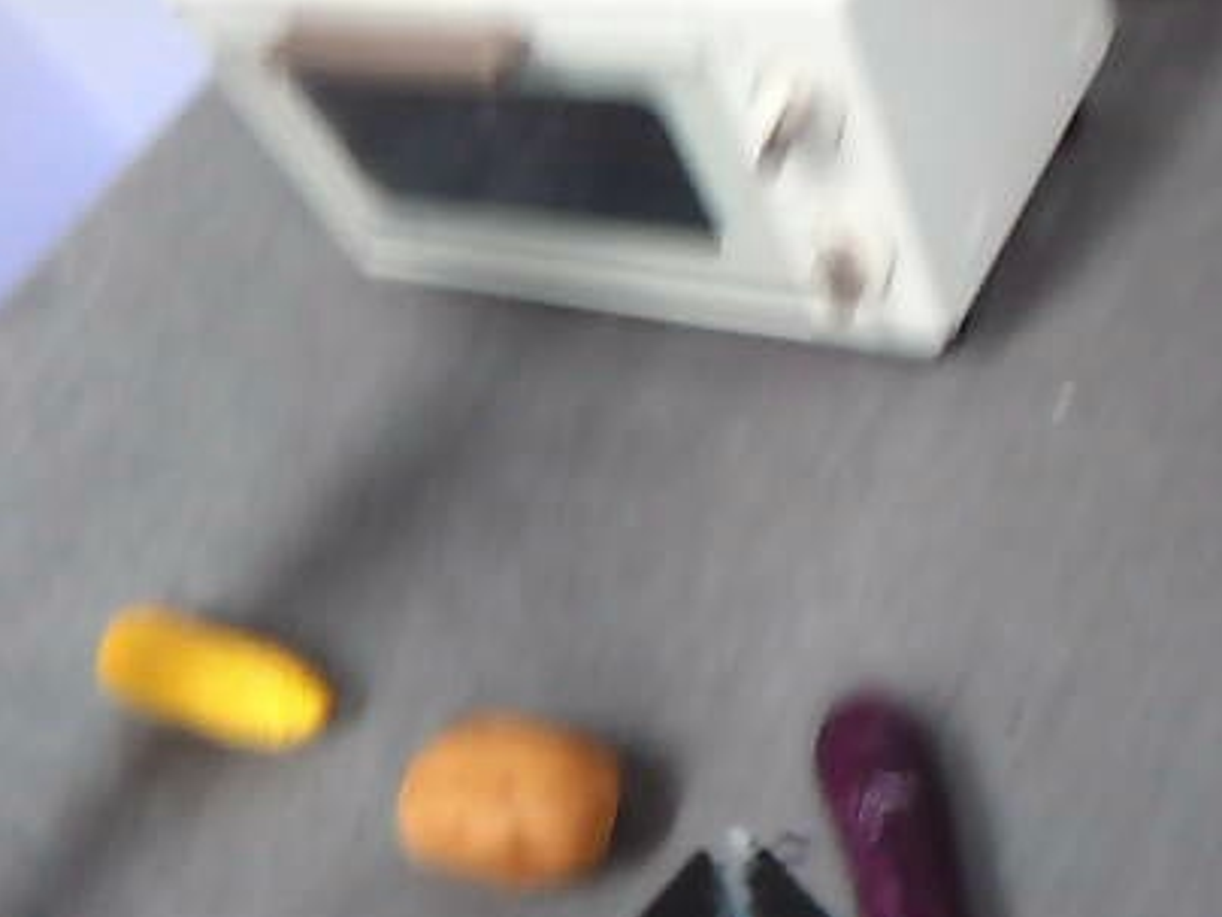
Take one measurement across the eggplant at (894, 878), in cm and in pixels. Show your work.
True span ~ 3.8 cm
Endpoints: (855, 891), (959, 859)
Apparent span = sqrt((959 - 855)**2 + (891 - 859)**2) = 109 px
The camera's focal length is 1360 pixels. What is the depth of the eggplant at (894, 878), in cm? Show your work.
Depth = focal length * true span / apparent span = 1360 * 3.8 / 109 = 47.4 cm
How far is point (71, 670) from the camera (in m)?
0.700
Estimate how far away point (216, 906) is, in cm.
58.8
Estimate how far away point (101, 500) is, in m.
0.770
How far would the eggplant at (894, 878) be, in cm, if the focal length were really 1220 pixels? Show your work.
Depth = focal length * true span / apparent span = 1220 * 3.8 / 109 = 42.5 cm
